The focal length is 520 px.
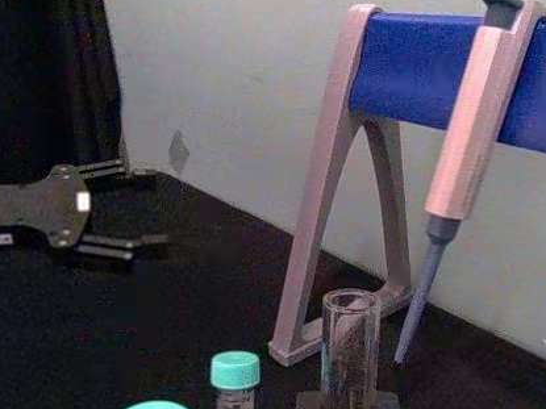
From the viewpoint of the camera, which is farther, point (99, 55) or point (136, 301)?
point (99, 55)

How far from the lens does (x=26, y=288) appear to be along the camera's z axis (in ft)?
1.87

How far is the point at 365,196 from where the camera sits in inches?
22.11

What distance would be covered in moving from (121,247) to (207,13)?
0.46m

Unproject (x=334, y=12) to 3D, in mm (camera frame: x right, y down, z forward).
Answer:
(64, -196, 540)

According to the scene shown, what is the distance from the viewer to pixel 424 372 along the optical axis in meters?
0.41

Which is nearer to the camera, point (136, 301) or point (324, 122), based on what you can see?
point (324, 122)

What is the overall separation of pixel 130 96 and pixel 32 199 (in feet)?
2.08

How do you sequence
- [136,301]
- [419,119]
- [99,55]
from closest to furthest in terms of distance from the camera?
1. [419,119]
2. [136,301]
3. [99,55]

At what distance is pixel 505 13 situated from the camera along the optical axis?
25.5 cm

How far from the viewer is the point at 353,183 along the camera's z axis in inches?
22.53

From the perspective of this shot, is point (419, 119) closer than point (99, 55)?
Yes

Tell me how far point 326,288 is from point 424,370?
0.16 meters

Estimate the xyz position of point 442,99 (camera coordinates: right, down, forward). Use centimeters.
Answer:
(10.5, -6.5, 31.7)

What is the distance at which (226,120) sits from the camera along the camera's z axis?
2.456ft

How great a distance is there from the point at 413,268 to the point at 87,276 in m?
0.36

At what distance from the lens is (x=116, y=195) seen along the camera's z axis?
0.84m

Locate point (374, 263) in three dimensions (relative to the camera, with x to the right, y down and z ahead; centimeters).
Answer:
(11.4, 6.7, 57.1)

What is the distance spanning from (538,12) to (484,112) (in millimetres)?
59

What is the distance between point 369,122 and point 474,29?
0.12 metres

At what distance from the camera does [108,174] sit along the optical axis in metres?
0.43

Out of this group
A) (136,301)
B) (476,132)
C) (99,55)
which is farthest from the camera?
(99,55)

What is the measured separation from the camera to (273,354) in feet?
1.42
